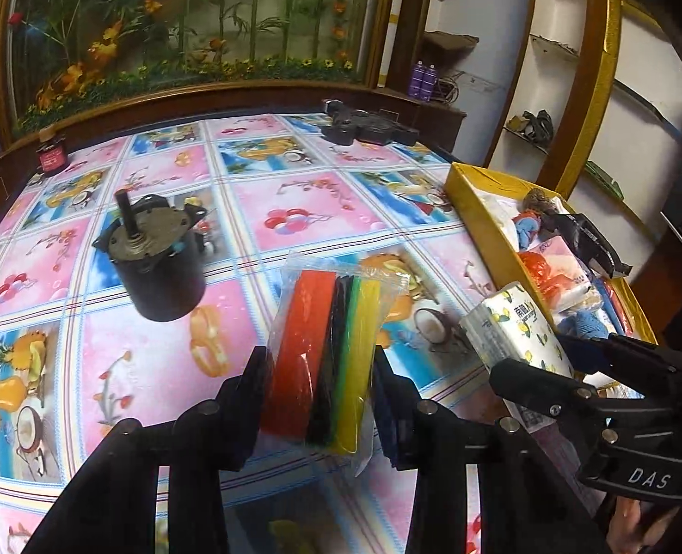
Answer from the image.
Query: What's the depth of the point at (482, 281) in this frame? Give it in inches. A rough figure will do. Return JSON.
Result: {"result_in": 10}
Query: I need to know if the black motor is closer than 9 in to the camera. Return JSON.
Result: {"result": true}
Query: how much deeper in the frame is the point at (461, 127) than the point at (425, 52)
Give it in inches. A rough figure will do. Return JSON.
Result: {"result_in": 11}
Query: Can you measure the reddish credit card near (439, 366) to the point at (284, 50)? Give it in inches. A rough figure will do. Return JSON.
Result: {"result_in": null}
